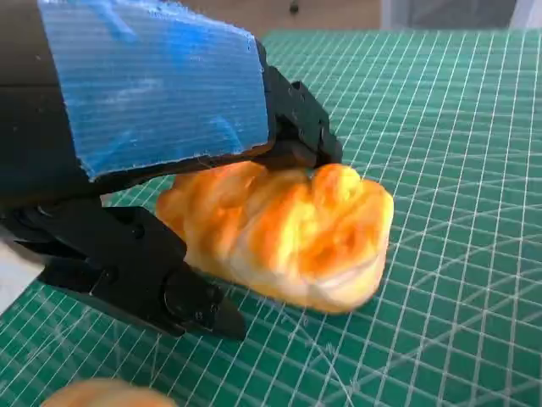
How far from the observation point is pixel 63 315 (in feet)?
0.58

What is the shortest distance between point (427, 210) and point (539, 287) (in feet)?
0.18

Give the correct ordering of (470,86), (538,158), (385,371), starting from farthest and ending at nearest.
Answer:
1. (470,86)
2. (538,158)
3. (385,371)

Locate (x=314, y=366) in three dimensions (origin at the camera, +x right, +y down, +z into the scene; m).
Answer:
(0.018, 0.065, 0.133)

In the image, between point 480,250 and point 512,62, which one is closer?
point 480,250

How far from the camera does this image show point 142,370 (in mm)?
148

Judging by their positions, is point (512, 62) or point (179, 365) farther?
point (512, 62)

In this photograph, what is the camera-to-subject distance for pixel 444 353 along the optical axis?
0.12 m

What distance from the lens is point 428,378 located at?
12.1 cm

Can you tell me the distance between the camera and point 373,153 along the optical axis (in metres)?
0.20

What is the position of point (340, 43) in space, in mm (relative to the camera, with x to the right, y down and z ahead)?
(65, -149, 305)

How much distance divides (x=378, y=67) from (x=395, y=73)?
0.67 inches

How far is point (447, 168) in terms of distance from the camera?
182mm

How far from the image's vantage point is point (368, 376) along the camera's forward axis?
0.13 metres

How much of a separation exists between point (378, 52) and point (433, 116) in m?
0.10

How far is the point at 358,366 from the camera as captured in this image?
0.13 meters

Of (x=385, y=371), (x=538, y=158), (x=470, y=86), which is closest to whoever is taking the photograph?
(x=385, y=371)

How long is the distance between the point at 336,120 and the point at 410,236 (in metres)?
0.10

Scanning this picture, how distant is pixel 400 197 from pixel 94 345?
0.568ft

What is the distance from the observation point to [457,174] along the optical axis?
0.18 metres

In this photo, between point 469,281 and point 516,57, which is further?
point 516,57

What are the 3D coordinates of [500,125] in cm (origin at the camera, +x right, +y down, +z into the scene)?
(13.5, -4.7, 19.3)

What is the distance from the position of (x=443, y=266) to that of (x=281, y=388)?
0.09 meters
